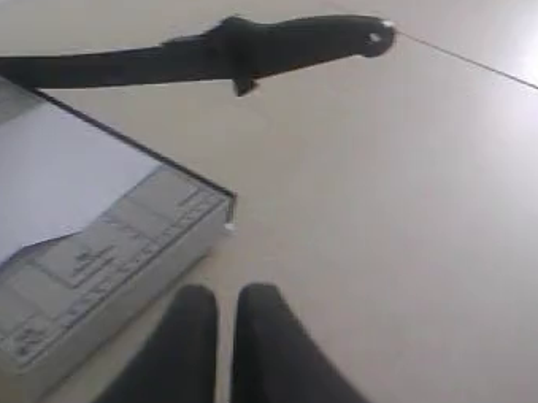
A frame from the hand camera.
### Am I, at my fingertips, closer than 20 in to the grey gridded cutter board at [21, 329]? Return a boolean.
True

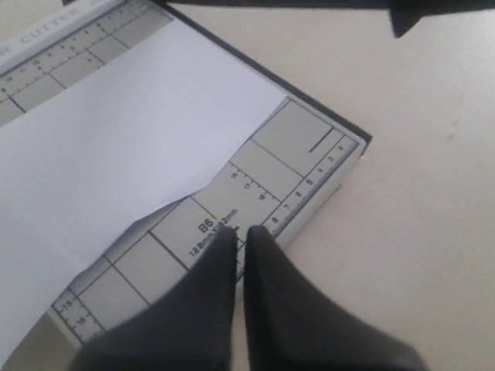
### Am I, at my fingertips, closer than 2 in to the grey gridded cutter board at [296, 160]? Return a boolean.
False

